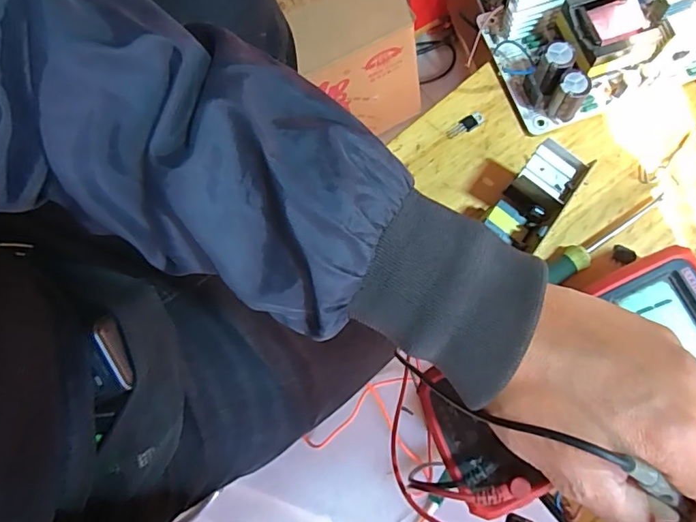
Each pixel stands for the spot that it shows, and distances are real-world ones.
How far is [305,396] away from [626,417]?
1.460 feet

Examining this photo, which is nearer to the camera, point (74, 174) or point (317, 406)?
point (74, 174)

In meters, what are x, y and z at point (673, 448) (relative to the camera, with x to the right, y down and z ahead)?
(0.118, 0.068, 0.173)

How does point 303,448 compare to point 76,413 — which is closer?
point 76,413

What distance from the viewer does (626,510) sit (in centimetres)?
20.3

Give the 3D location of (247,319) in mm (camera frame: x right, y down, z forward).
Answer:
(-104, 60, 567)

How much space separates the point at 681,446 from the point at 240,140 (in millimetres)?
199

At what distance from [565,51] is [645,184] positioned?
0.363ft

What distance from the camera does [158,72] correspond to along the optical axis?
0.671 feet

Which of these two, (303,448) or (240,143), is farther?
(303,448)

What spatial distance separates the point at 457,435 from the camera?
0.289m

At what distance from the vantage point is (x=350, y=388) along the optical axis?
0.645 metres

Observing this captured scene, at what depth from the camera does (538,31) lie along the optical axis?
0.354 m

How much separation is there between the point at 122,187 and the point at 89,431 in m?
0.216

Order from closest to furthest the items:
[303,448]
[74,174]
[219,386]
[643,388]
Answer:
1. [643,388]
2. [74,174]
3. [219,386]
4. [303,448]

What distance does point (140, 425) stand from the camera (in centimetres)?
42.1

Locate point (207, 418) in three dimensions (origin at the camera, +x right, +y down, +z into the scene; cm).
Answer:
(-13.3, 15.1, 53.3)

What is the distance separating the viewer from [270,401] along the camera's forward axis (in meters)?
0.569

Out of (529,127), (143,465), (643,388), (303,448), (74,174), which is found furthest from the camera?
(303,448)

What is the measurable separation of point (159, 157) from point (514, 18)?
0.914ft

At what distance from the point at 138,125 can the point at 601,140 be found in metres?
0.300

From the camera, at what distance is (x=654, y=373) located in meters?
0.182

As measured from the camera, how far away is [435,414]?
0.292 meters
